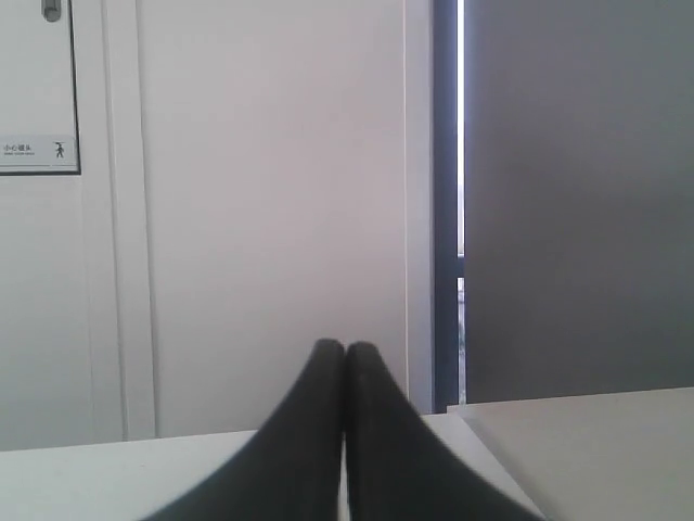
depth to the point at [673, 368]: 100.3 cm
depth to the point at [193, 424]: 94.4 cm
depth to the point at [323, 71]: 93.8 cm
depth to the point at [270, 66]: 92.8 cm
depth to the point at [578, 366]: 98.8 cm
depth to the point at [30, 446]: 91.0 cm
